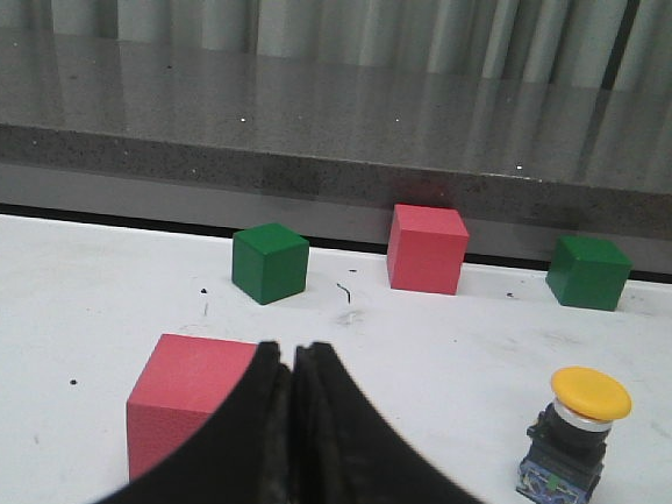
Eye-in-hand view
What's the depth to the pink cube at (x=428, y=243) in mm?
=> Roughly 497 millimetres.
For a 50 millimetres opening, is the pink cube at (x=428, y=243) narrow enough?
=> No.
